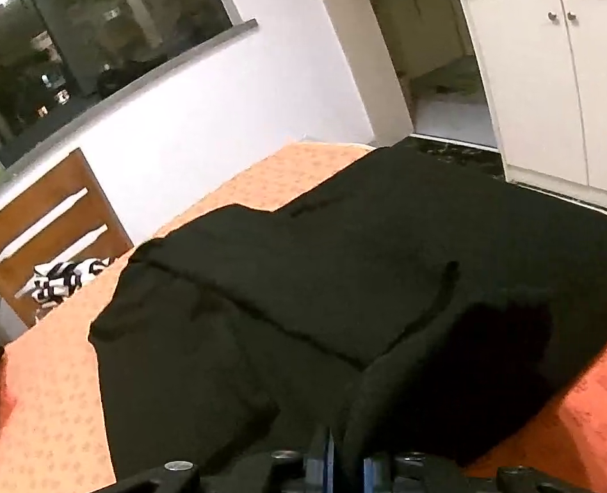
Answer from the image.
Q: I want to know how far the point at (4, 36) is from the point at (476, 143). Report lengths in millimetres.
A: 2208 mm.
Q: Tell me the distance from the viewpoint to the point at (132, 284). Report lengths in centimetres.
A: 52.9 cm.
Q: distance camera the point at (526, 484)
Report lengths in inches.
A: 3.0 in.
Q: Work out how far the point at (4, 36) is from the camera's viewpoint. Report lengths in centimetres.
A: 155.4 cm.
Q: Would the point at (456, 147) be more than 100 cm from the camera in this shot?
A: Yes.
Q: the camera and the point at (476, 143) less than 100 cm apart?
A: No.
